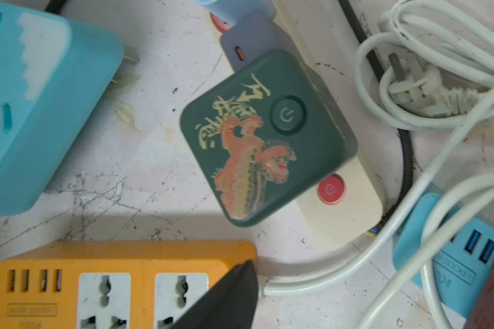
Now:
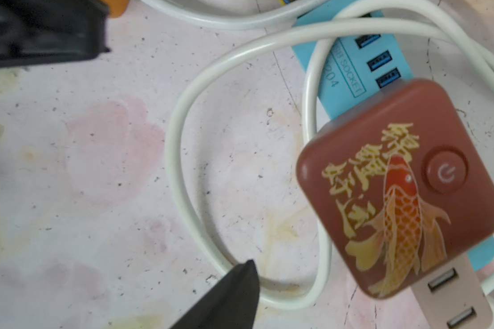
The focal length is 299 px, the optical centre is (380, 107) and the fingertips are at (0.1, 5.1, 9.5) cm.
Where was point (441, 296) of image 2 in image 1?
out of view
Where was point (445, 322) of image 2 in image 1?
out of view
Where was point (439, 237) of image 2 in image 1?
out of view
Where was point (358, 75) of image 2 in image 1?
[462, 264]
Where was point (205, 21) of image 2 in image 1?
[322, 284]
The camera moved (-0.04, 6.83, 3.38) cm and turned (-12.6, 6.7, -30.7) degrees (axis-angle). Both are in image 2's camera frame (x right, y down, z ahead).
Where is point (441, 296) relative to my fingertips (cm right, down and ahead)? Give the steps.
In image 1: out of view, so can't triangulate
Depth by eye ~ 12.0 cm
Right of the camera ~ 2.4 cm
Down from the camera ~ 7.1 cm
From the fingertips = (right, down, depth) - fingertips = (2.4, 7.1, 12.0) - (0.1, 5.1, 9.5) = (2.3, 2.0, 2.5) cm
Between the fingers? no
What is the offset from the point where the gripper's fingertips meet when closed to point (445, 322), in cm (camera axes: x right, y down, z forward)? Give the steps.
In image 1: out of view, so can't triangulate
Depth by eye ~ 12.1 cm
Right of the camera ~ 2.6 cm
Down from the camera ~ 8.1 cm
From the fingertips = (right, down, depth) - fingertips = (2.6, 8.1, 12.1) - (0.1, 5.1, 9.5) = (2.5, 3.0, 2.6) cm
Between the fingers? no
